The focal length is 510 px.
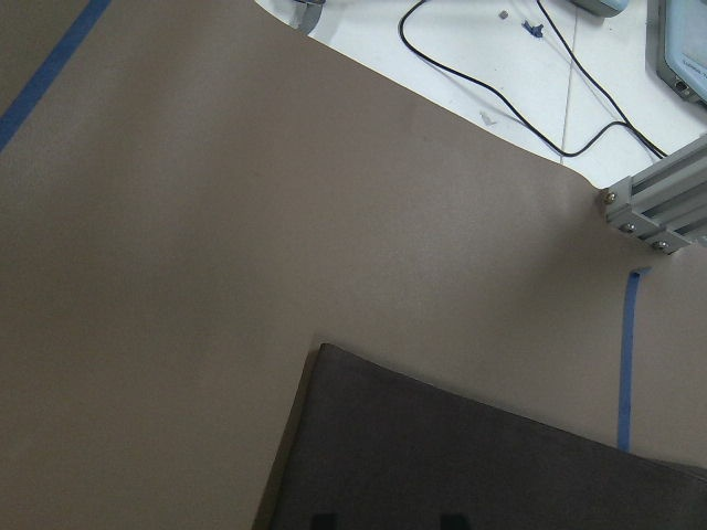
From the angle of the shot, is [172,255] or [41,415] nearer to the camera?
[41,415]

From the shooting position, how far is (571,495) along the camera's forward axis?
0.998 feet

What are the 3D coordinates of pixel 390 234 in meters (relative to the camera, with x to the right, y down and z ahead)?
(0.022, -0.021, 0.317)

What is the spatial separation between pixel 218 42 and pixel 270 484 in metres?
0.26

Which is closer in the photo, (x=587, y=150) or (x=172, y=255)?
(x=172, y=255)

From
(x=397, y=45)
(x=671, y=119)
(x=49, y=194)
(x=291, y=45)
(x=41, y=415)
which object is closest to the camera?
(x=41, y=415)

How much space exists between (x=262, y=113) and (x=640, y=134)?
20.45 inches

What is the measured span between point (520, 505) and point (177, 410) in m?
0.20

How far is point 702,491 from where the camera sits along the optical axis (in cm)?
34.3

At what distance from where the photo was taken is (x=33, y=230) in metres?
0.24

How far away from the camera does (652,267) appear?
1.294 feet

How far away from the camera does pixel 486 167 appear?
365 mm

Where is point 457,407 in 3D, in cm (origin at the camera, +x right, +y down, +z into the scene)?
(6.0, 8.0, 29.5)

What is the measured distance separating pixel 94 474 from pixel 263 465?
7.4 centimetres

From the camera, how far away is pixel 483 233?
34.4cm

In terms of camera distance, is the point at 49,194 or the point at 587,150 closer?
the point at 49,194

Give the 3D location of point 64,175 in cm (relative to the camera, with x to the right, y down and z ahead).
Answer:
(-14.5, -4.7, 25.7)

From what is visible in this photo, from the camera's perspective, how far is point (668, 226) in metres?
0.37

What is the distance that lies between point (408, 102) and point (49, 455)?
29.2cm

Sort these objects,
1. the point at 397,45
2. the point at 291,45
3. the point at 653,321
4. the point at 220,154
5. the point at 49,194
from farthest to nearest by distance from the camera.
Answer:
1. the point at 397,45
2. the point at 653,321
3. the point at 291,45
4. the point at 220,154
5. the point at 49,194

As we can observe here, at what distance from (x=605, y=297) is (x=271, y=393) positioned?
9.83 inches

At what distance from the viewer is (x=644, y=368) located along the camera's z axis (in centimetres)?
35.9

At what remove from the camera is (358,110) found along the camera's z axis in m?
0.34
